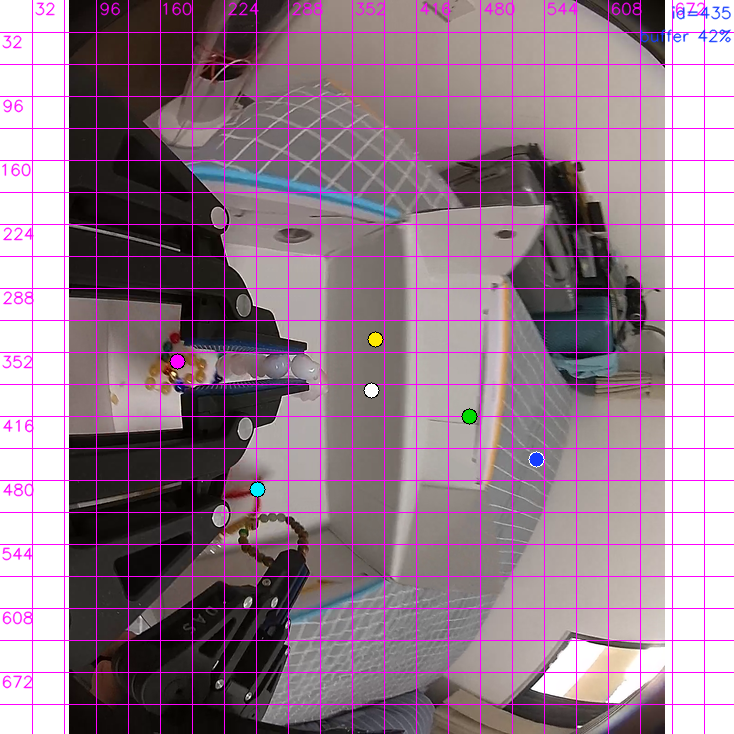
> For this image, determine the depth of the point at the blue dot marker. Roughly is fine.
78 centimeters
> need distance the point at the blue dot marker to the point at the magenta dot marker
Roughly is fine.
99 centimeters
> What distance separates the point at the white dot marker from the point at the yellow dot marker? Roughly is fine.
4 centimeters
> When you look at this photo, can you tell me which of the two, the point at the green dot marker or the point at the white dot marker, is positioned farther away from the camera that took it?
the point at the green dot marker
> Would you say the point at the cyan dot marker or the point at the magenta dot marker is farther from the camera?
the point at the cyan dot marker
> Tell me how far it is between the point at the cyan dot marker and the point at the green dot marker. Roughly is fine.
31 centimeters
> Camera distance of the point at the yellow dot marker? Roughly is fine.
23 centimeters
